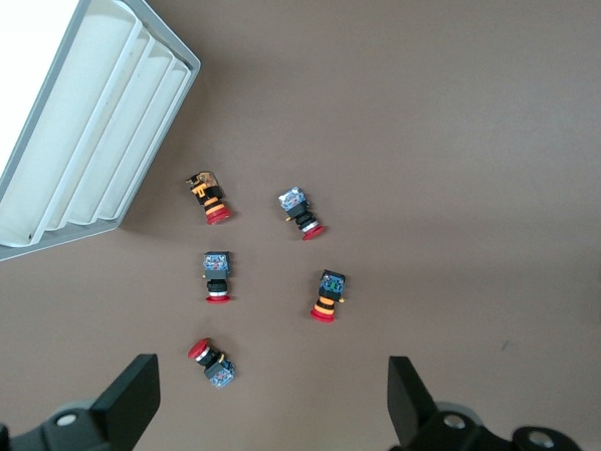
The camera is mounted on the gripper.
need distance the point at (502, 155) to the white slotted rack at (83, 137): approx. 22.1 inches
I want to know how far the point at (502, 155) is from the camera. approx. 23.2 inches
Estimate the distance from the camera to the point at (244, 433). approx. 25.7 inches
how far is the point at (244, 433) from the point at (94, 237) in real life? approx. 16.1 inches
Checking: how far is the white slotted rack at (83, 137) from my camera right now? approx. 15.5 inches
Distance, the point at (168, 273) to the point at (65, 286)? approx. 6.7 inches
